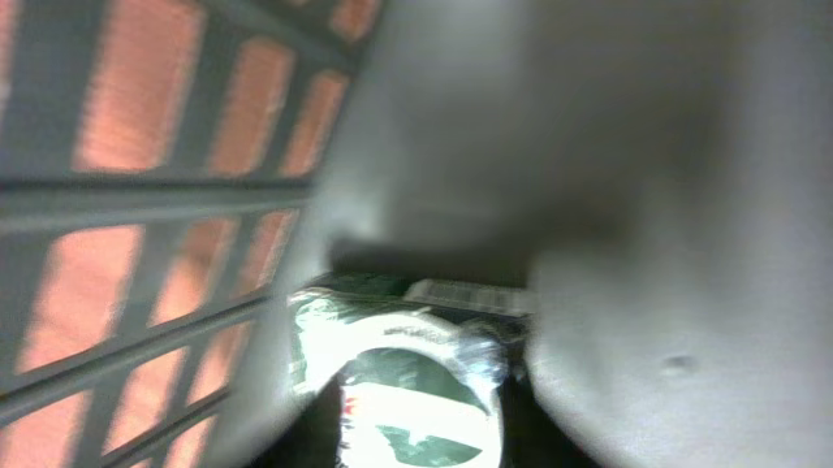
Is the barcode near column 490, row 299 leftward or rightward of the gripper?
right

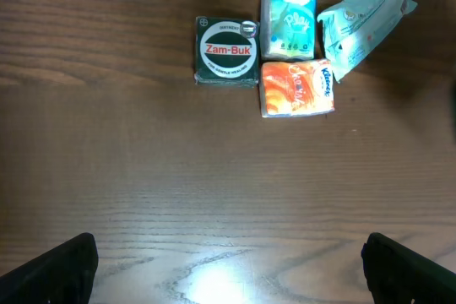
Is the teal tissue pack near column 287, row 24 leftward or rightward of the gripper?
right

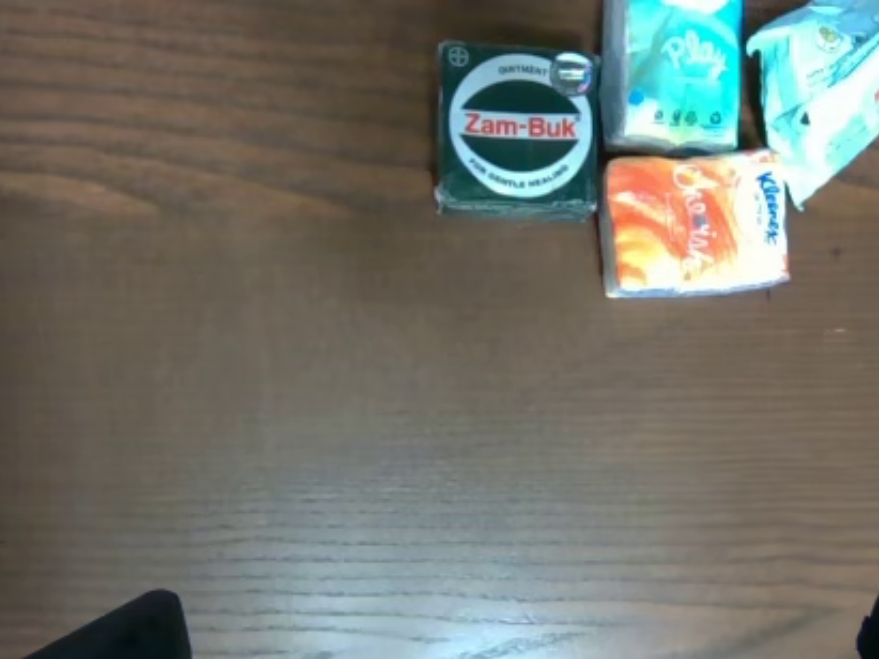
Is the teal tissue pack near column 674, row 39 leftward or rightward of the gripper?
right

